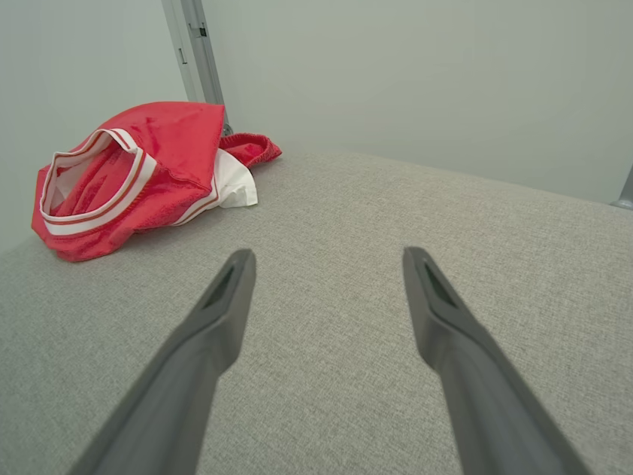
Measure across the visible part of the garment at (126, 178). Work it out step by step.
Actual span ≈ 27.0 cm
Edges: (33, 210), (256, 134)
Apparent span = sqrt((256 - 33)^2 + (210 - 134)^2) = 236 px
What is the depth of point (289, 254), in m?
0.331
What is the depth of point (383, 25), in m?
0.692
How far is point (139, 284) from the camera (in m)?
0.325
